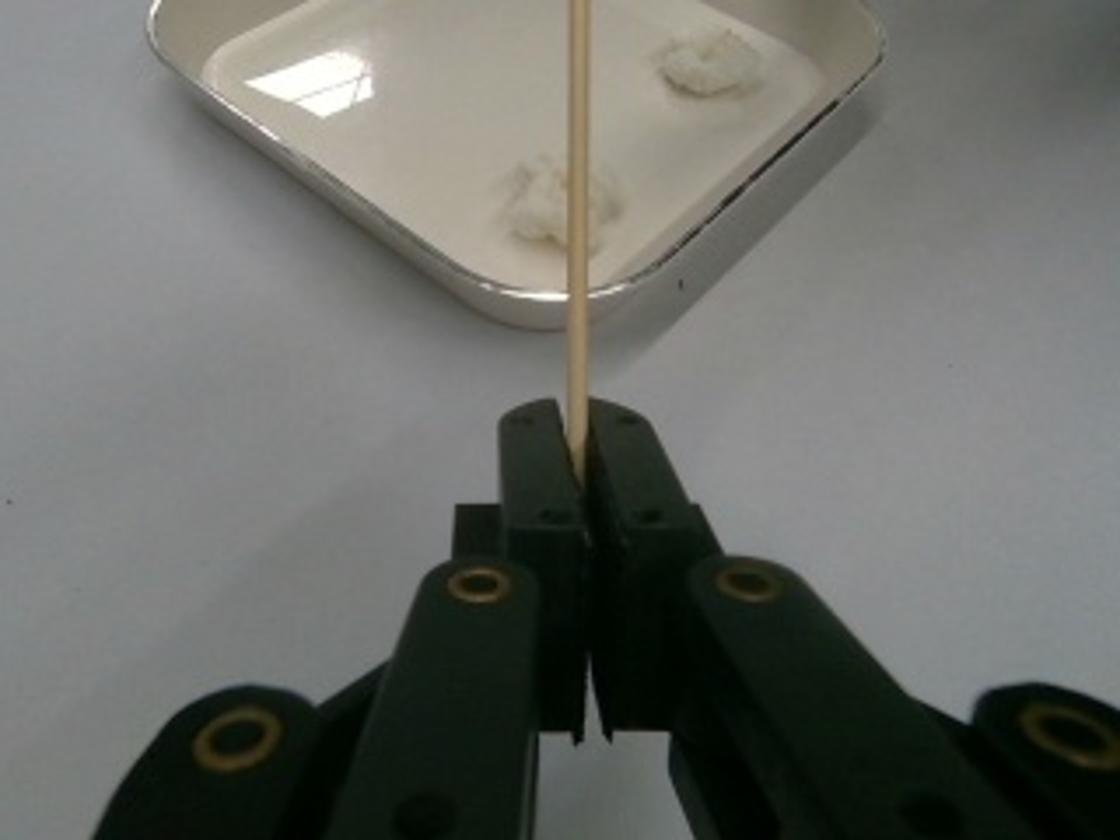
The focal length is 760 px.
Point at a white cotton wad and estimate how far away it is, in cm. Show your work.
Pixel: (712, 61)
Endpoints: (663, 61), (761, 61)
Size in the image = 761 - 663 = 98 px
Actual size ~ 2.7 cm
Depth = focal length * actual size / size in the image = 760 * 2.7 / 98 = 20.9 cm
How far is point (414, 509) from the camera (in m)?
0.141
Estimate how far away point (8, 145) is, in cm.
18.8
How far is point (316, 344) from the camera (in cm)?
16.0
